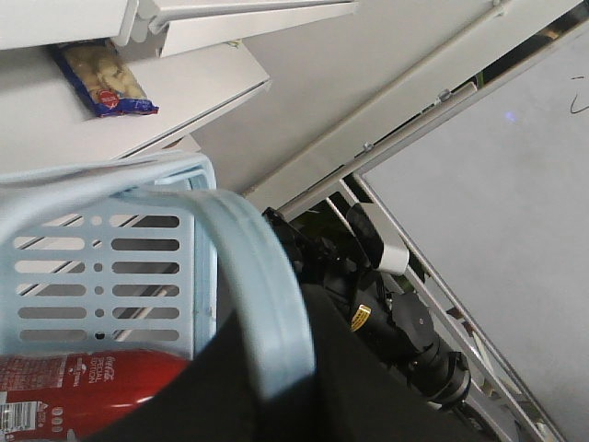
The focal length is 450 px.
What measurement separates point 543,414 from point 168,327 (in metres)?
1.141

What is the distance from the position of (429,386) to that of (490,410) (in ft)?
0.414

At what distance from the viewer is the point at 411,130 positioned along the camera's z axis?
0.979 metres

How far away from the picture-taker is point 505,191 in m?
0.945

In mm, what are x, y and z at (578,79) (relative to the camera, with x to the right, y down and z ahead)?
(544, -229, 847)

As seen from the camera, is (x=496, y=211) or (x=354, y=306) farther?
(x=496, y=211)

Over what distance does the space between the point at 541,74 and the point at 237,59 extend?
0.701 metres

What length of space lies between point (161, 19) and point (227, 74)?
0.760 metres

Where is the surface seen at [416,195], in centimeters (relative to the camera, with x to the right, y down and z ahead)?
(29.1, -1.4, 101.1)

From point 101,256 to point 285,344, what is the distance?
9.90 inches

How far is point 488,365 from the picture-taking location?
1093 millimetres

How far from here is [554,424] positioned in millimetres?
1084

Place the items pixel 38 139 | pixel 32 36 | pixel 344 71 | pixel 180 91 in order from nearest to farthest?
1. pixel 32 36
2. pixel 38 139
3. pixel 180 91
4. pixel 344 71

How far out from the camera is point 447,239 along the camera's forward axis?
39.96 inches

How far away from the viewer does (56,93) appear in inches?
25.70

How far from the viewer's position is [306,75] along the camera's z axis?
127.5 cm

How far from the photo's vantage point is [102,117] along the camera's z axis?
2.282ft

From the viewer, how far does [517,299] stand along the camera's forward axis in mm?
1005

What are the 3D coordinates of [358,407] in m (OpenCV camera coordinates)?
(0.010, 0.029, 0.064)

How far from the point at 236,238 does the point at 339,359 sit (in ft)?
0.102

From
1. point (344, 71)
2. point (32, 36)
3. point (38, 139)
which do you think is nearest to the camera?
point (32, 36)

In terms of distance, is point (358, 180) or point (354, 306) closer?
point (354, 306)

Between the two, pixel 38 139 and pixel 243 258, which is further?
pixel 38 139
